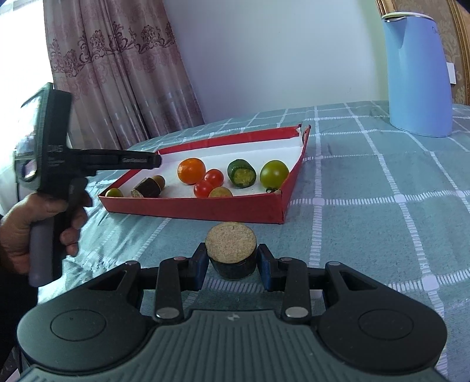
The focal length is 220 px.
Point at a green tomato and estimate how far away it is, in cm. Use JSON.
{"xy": [273, 173], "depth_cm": 23.6}
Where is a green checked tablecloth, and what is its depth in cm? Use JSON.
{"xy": [367, 191], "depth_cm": 20.4}
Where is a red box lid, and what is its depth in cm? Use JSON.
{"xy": [205, 210], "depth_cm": 23.1}
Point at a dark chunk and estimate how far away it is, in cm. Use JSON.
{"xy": [146, 188], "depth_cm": 30.6}
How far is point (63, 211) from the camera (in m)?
0.160
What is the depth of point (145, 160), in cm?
21.6
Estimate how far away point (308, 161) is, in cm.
29.5
